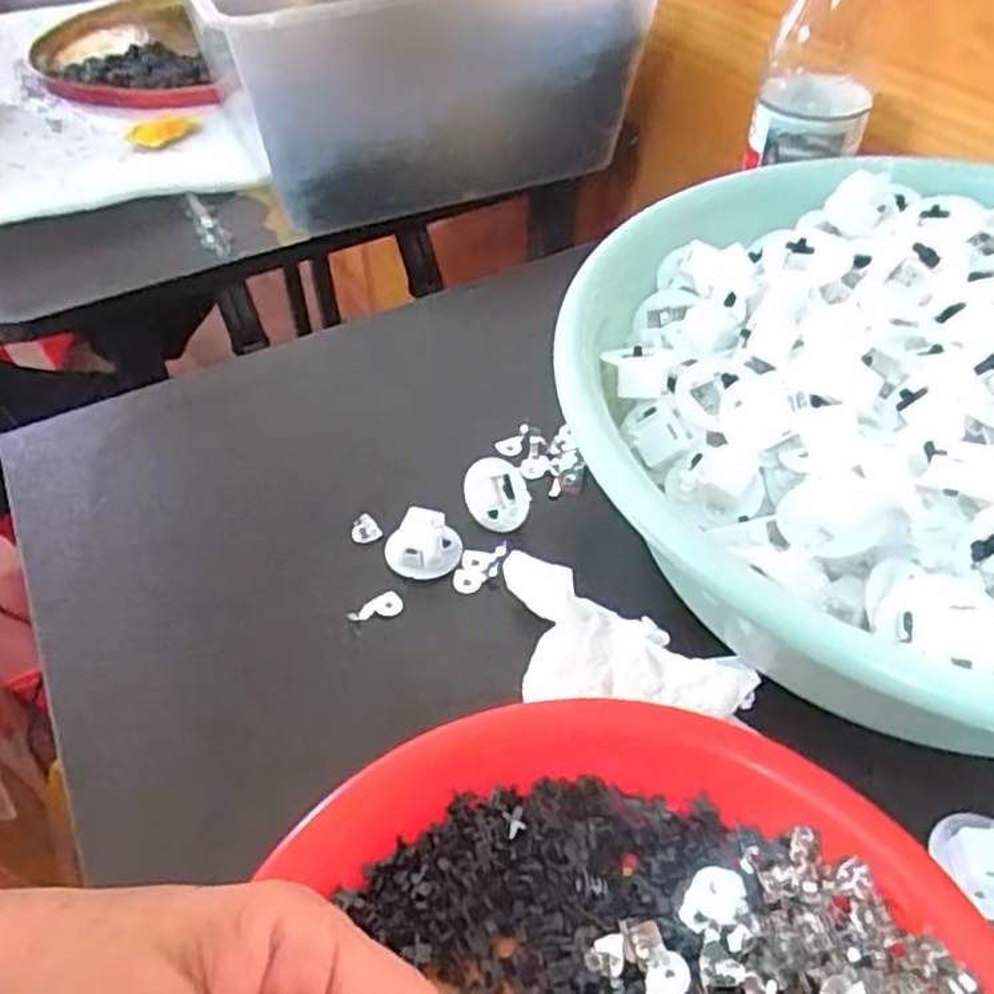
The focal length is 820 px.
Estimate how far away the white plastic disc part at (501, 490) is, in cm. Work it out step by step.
Edges: (498, 457), (498, 533)
True size: about 3.4 cm
Size in pixels = 533 - 457 = 76 px
Distance from the camera = focal length * true size / size in pixels = 820 * 3.4 / 76 = 36.7 cm
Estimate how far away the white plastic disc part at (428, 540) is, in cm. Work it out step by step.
Edges: (384, 547), (463, 547)
True size: about 3.4 cm
Size in pixels = 463 - 384 = 79 px
Distance from the camera = focal length * true size / size in pixels = 820 * 3.4 / 79 = 35.3 cm
